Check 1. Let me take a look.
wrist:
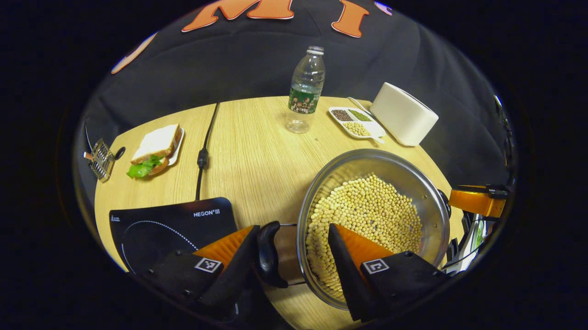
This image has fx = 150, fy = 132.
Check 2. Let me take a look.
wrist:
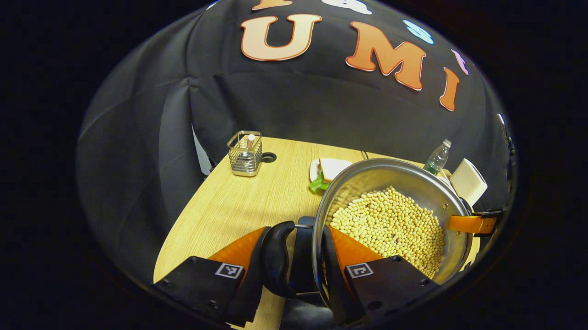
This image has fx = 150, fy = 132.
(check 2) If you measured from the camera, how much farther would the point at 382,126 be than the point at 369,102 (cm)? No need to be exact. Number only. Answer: 7
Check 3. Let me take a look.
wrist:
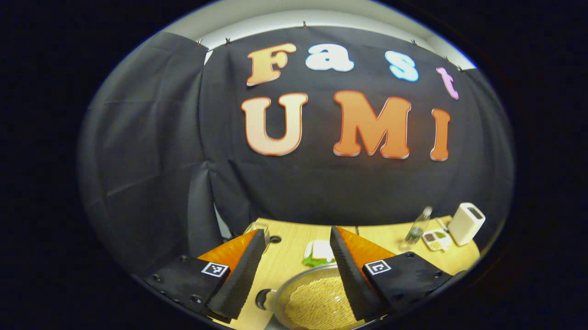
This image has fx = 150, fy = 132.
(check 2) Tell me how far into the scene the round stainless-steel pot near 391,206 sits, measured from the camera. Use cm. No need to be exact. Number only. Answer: 19
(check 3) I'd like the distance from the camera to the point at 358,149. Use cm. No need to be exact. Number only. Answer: 48
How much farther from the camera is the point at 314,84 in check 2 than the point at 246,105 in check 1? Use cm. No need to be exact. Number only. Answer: 6
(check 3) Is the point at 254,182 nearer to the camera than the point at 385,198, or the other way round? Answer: point at 385,198
